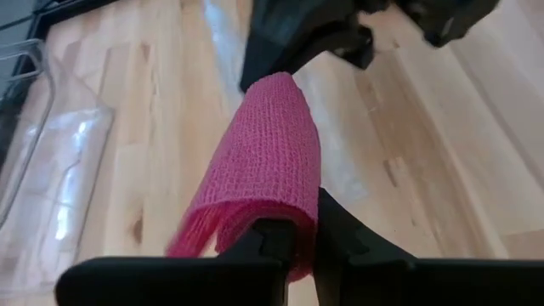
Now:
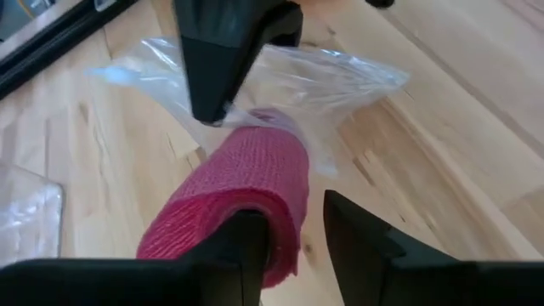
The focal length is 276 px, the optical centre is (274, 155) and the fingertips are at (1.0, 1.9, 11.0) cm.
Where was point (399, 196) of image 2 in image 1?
[416, 203]
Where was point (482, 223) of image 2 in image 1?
[481, 243]
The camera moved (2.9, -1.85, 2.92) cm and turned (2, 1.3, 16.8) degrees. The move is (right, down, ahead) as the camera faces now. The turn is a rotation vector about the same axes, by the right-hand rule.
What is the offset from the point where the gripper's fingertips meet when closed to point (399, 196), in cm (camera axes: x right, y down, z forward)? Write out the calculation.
Same point in image 1: (416, 203)
Lens distortion: small
Corrected for the turn = (416, 203) rotated by (-2, -1.3, -16.8) degrees = (418, 170)
Parallax in y = 170 - 196 = -26 px
Pixels from centre = 170 - 155 = 15 px
Depth = (focal length * move down - pixels from centre * move ahead) / parallax = (276 * (-1.85) - 15 * 2.92) / (-26) = (-510.6 - 43.8) / (-26) = -554.4 / (-26) = 21.3 cm
Right of the camera ~ 9.8 cm
Down from the camera ~ 3.2 cm
From the fingertips = (right, down, depth) - fingertips = (9.8, 3.2, 21.3) - (1.0, 1.9, 11.0) = (8.8, 1.3, 10.3) cm
Would the fingertips close on that exact spot? no
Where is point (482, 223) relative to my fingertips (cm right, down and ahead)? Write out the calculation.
Same point in image 1: (481, 243)
Lens distortion: small
Corrected for the turn = (481, 243) rotated by (-2, -1.3, -16.8) degrees = (491, 190)
Parallax in y = 190 - 223 = -33 px
Pixels from centre = 190 - 155 = 35 px
Depth = (focal length * move down - pixels from centre * move ahead) / parallax = (276 * (-1.85) - 35 * 2.92) / (-33) = (-510.6 - 102.2) / (-33) = -612.8 / (-33) = 18.6 cm
Right of the camera ~ 14.2 cm
Down from the camera ~ 4.6 cm
From the fingertips = (right, down, depth) - fingertips = (14.2, 4.6, 18.6) - (1.0, 1.9, 11.0) = (13.2, 2.7, 7.6) cm
Would the fingertips close on that exact spot? no
